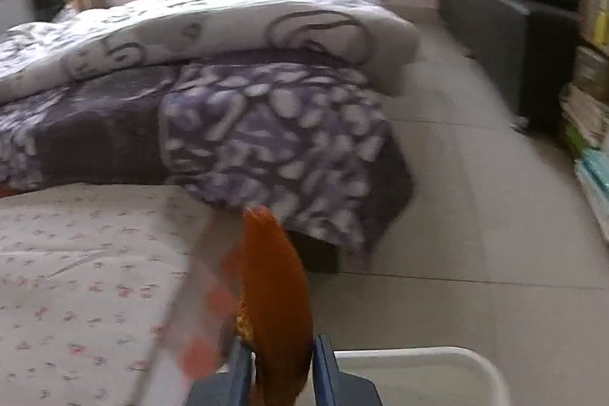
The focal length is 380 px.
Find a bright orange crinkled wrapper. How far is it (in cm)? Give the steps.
Pixel: (274, 310)
Edge pixels: (239, 315), (310, 307)
Size in the image = √((310 - 239)² + (315 - 307)²) = 71 px
True size ≈ 2.3 cm
Distance = focal length × true size / size in the image = 380 × 2.3 / 71 = 12.3 cm
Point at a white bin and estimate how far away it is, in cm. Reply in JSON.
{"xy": [451, 391], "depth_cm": 28.4}
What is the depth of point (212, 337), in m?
0.399
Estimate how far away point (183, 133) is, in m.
0.460
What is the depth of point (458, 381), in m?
0.274
